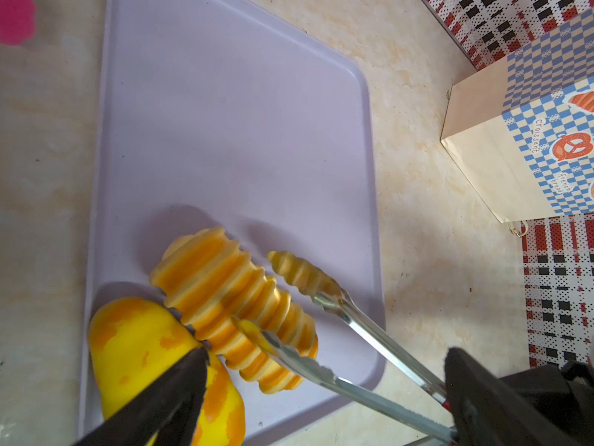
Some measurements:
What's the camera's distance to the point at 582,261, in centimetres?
53.2 cm
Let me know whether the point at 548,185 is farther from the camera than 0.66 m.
No
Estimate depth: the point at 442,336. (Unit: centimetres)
37.3 cm
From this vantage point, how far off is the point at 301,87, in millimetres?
285 mm
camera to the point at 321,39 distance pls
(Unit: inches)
12.3 in
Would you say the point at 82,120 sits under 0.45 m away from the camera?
Yes
